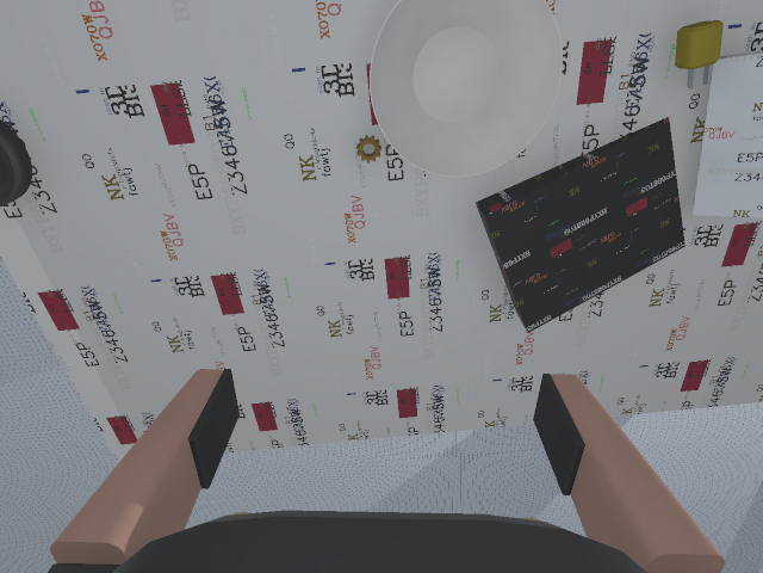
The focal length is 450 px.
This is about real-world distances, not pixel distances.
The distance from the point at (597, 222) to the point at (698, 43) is 16.2 centimeters.
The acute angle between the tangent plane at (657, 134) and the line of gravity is 78°.
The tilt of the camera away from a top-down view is 30°.
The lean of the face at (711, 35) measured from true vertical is 90°.
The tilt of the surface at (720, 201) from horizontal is 38°.
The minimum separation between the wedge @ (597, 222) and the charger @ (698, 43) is 2.8 centimeters.
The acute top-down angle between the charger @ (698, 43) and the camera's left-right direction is 76°.
